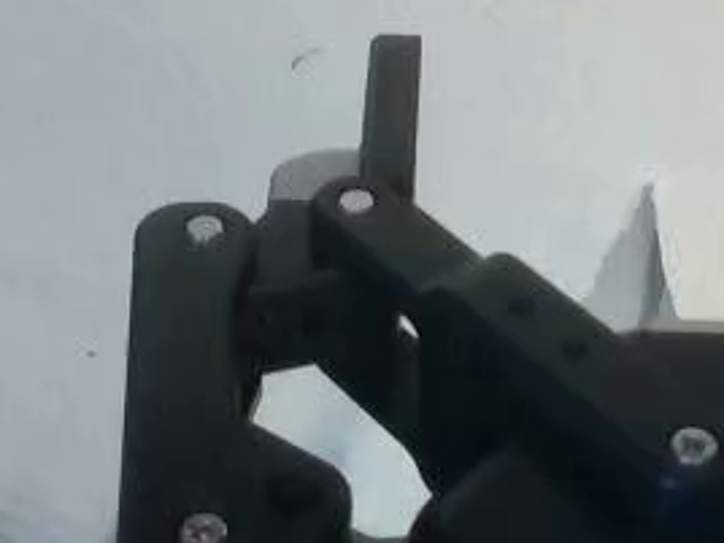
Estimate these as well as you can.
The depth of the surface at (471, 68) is 66 cm.
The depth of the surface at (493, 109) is 67 cm.
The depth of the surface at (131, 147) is 70 cm.
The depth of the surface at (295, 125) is 69 cm.
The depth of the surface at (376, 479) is 85 cm.
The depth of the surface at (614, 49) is 64 cm.
